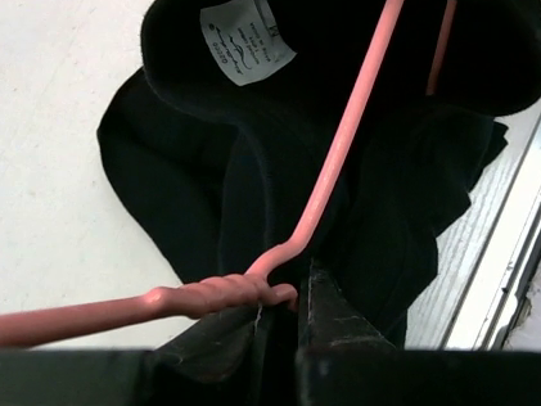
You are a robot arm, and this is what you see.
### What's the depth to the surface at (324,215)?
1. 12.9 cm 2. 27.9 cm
1.

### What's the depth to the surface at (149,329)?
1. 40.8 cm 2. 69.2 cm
1.

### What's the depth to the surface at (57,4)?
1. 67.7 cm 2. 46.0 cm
2.

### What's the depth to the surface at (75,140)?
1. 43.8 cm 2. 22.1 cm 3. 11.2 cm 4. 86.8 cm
1.

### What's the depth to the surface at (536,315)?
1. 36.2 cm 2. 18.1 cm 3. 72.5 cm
1.

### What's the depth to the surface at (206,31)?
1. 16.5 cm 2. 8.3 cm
1.

